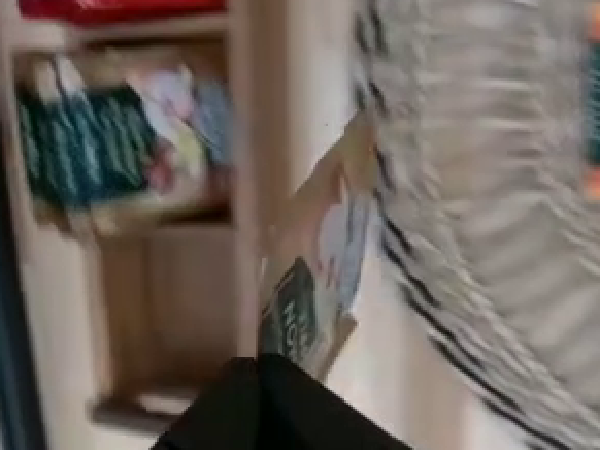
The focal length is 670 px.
Camera-to-surface at <143, 240> range? -> Its depth is about 27.7 centimeters.
Which has the larger distance to the camera, the surface at <487, 21> or the surface at <79, 380>? -> The surface at <79, 380>.
Length of the straight line joining the surface at <203, 126> and the surface at <487, 21>? -> About 10.8 centimeters apart.
In three-dimensional space, how far apart are the surface at <143, 240> and the surface at <267, 50>? -> Estimated: 9.3 centimeters.
Compute the depth of the surface at <267, 50> in camera coordinates. -> Around 24.4 centimeters.
